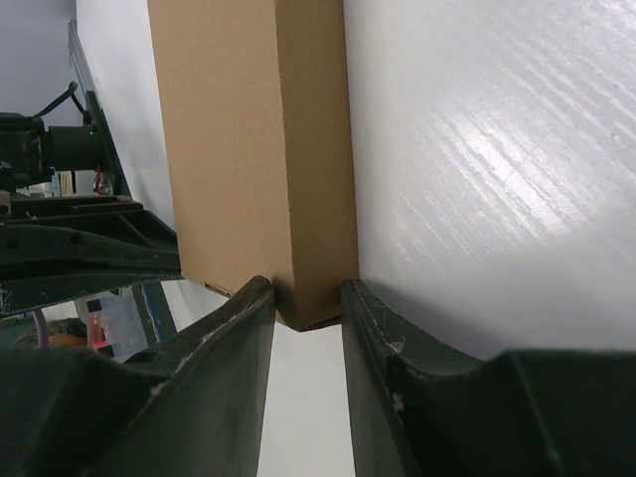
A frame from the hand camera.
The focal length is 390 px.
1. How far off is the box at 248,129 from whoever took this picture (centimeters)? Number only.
15.4
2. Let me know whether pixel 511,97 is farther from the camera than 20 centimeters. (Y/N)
N
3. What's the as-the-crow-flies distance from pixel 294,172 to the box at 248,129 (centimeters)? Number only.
3.2
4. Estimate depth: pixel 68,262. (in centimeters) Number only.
24.6
